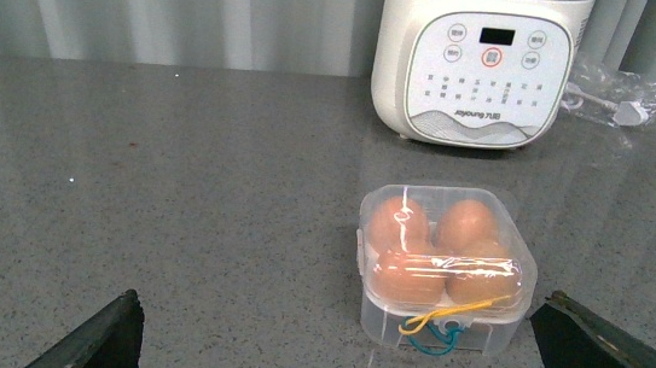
Input: Figure out the distance from the fingertips to the egg located at (469, 223). No need to be exact.
Output: 240 mm
